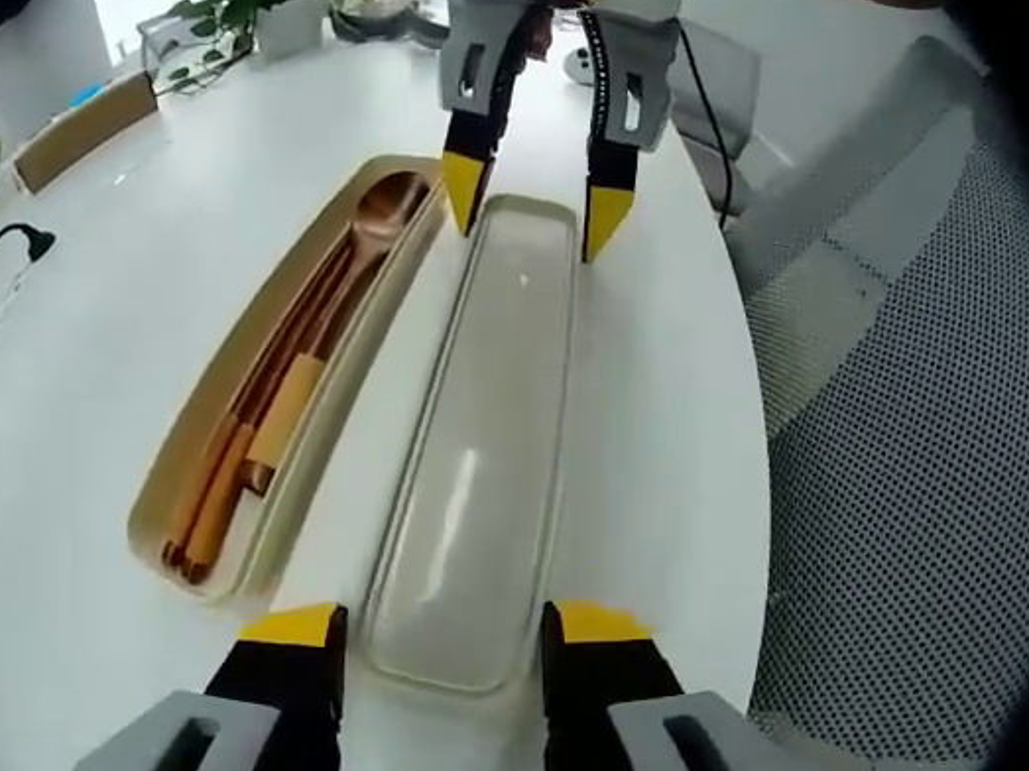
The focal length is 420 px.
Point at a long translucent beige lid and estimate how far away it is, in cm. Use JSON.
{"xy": [475, 461], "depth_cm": 14.5}
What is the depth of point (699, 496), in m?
0.139
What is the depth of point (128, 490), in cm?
13.4
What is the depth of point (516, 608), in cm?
12.1
